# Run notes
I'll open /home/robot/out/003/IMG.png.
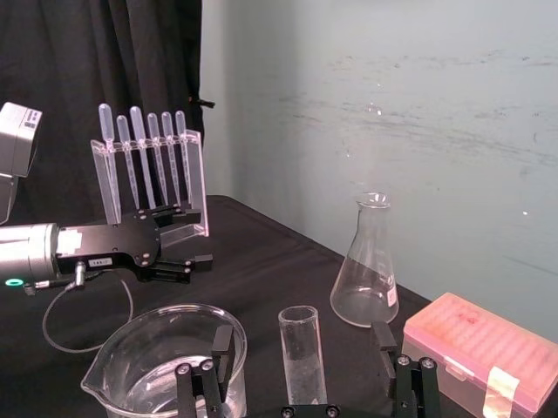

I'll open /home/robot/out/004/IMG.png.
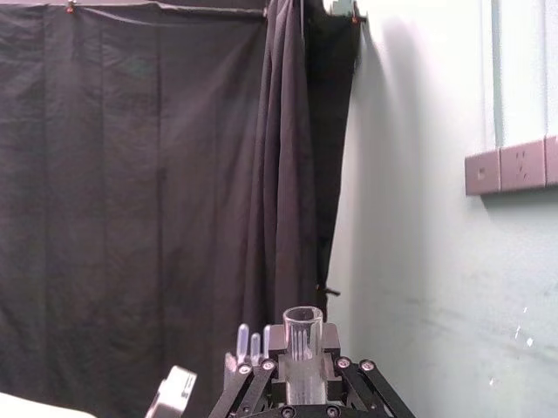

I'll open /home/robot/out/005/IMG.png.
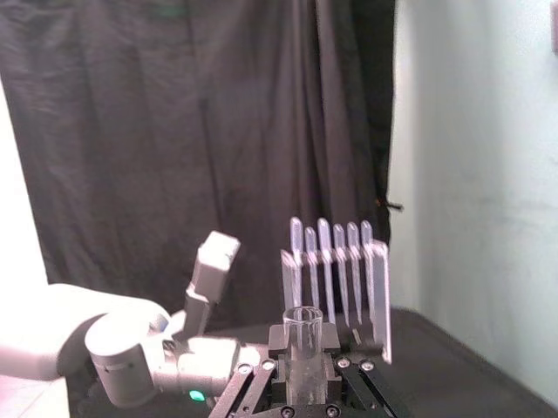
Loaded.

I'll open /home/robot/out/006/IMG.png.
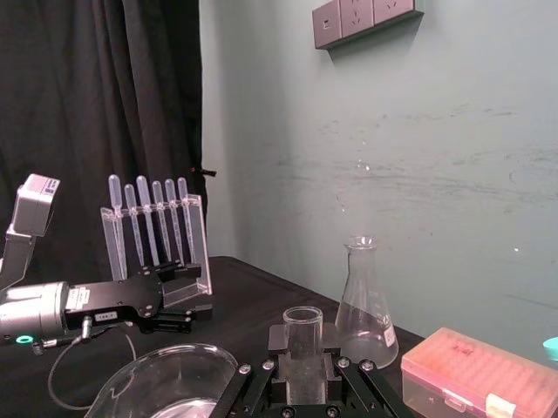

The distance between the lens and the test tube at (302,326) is 14.9 centimeters.
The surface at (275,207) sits 114.1 centimeters from the camera.
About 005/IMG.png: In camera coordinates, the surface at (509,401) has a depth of 38.7 centimeters.
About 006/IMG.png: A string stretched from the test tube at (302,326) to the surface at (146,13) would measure 97.2 centimeters.
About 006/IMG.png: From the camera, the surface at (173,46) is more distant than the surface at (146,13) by 26.9 centimeters.
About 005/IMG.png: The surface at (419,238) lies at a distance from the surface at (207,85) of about 81.9 centimeters.
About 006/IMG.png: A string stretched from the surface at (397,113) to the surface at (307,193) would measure 35.9 centimeters.
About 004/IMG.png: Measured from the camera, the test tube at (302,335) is 15.0 centimeters away.
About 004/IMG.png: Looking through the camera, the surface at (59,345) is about 112.4 centimeters away.
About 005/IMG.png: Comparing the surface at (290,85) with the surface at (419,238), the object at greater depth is the surface at (419,238).
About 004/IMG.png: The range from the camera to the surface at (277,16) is 112.3 centimeters.
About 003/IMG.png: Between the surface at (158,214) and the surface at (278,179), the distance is 73.8 centimeters.
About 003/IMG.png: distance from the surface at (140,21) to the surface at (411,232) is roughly 78.3 centimeters
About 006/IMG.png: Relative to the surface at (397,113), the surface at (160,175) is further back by 19.2 centimeters.
